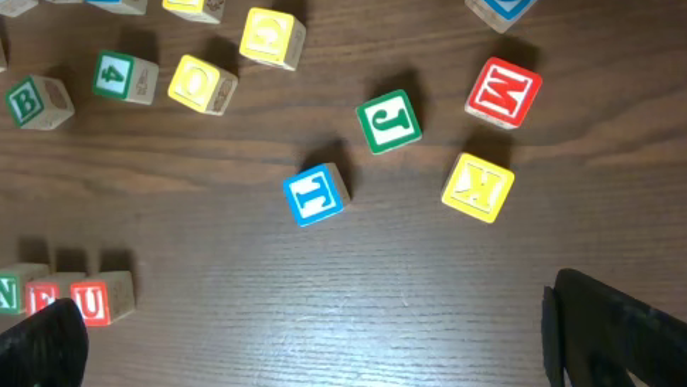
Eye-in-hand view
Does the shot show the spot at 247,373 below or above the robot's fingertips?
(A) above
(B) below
B
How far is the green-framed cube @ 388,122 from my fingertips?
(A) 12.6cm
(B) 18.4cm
B
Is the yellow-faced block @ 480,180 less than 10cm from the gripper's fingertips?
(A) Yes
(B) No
B
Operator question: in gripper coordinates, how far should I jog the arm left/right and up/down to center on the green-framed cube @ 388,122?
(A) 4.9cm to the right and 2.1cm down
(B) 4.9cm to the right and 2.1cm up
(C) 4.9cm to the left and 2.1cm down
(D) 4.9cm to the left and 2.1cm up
A
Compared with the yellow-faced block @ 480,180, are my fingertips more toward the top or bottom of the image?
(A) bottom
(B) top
A
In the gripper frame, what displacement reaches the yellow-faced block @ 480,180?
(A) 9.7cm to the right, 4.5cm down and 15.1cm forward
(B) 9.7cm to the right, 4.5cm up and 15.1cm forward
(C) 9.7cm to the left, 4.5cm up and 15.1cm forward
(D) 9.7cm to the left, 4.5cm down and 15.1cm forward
A
